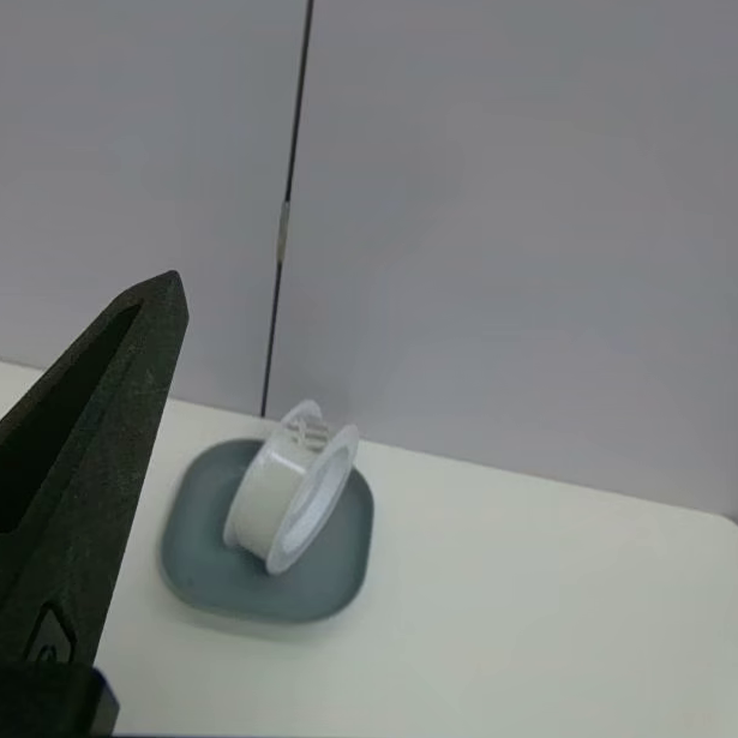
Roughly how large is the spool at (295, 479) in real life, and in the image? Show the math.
Actual size ≈ 8.9 cm
Edges: (252, 553), (327, 428)
Apparent size = √((327 - 252)² + (553 - 428)²) = 146 px
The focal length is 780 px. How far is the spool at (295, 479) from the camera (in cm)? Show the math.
Depth = focal length × actual size / apparent size = 780 × 8.9 / 146 = 47.5 cm
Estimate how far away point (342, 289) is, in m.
0.529
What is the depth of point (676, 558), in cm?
60.6
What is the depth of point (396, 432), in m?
0.620
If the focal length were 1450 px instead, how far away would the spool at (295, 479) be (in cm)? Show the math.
Depth = focal length × actual size / apparent size = 1450 × 8.9 / 146 = 88.4 cm
